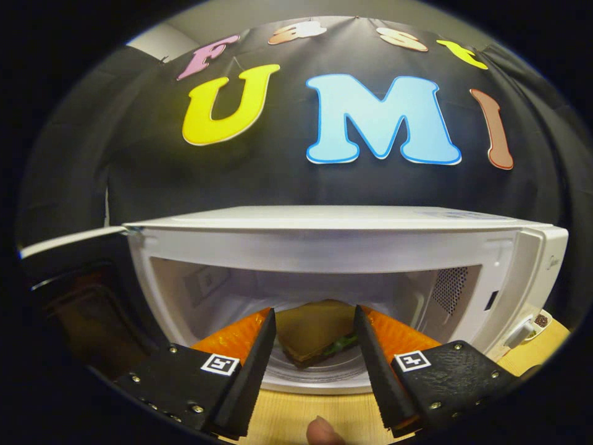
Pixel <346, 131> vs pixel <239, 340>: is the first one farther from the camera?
yes

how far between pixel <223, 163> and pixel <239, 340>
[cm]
47.6 centimeters

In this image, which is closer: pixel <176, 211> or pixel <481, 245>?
pixel <481, 245>

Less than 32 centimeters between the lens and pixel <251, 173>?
no

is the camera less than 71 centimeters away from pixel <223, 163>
yes

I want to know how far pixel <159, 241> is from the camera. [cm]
12.7 centimeters

